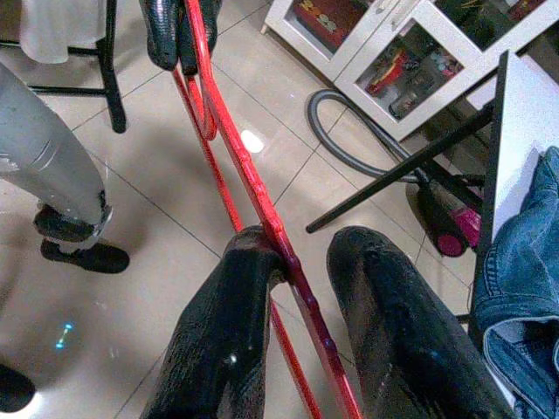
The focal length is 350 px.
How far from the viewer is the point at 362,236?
86 mm

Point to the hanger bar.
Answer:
[239,161]

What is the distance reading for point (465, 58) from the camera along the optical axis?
108.9cm

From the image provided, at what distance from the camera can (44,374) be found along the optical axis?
678mm

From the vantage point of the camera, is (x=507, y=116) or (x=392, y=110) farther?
(x=392, y=110)

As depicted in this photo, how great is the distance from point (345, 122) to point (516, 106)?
2.861 ft

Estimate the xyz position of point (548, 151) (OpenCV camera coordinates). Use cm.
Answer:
(36.5, -7.3, 47.4)

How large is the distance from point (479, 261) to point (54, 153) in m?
0.47

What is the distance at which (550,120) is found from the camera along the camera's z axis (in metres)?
0.56

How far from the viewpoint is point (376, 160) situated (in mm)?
1347

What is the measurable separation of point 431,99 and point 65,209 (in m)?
1.16

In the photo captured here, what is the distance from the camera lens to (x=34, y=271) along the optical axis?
740 mm

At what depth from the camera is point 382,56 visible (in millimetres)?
1278

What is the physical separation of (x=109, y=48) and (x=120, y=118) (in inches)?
7.44

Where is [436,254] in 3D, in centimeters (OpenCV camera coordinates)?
(56.8, 17.7, 126.4)

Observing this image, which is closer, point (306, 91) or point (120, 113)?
point (120, 113)

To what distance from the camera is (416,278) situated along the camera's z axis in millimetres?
70

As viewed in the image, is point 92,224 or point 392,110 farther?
point 392,110
